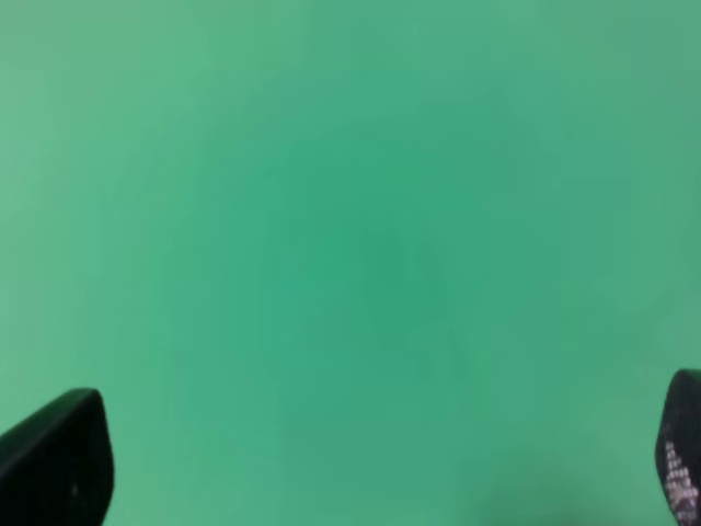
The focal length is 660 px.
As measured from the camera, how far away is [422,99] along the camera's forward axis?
0.367 metres

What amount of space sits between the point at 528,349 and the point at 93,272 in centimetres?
22.9

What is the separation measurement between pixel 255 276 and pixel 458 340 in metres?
0.109

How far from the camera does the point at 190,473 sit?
32.7 cm

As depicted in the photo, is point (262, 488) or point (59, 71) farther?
point (59, 71)

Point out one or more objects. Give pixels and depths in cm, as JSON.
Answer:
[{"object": "green table", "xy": [351, 219], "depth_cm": 35.3}]

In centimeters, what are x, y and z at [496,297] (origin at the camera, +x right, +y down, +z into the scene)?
(7.4, 1.9, 33.6)

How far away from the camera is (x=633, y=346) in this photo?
1.064 feet

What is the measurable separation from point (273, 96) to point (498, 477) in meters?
0.232

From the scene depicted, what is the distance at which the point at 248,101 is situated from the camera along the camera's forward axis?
0.376 m

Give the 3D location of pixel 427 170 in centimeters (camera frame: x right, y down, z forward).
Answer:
(4.2, -4.7, 35.6)

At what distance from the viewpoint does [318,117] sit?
0.370 meters

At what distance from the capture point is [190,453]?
1.081 feet

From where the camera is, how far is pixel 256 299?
34.6cm

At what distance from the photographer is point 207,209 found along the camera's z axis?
0.361m

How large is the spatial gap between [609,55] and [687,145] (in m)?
0.064
